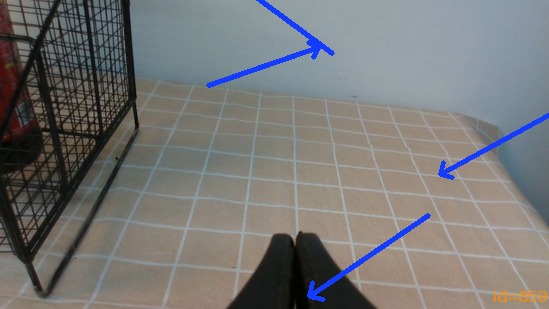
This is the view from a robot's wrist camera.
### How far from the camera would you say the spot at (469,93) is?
Close to 23.5 inches.

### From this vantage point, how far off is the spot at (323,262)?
Maybe 3.7 inches.

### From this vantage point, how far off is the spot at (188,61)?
22.7 inches, roughly.

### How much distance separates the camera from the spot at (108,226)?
13.2 inches.

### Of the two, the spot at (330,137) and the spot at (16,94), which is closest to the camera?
The spot at (16,94) is closer to the camera.

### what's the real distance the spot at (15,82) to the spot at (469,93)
Roughly 22.6 inches.

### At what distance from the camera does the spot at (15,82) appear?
The depth is 11.6 inches.

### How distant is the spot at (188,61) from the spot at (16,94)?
Just about 14.6 inches.

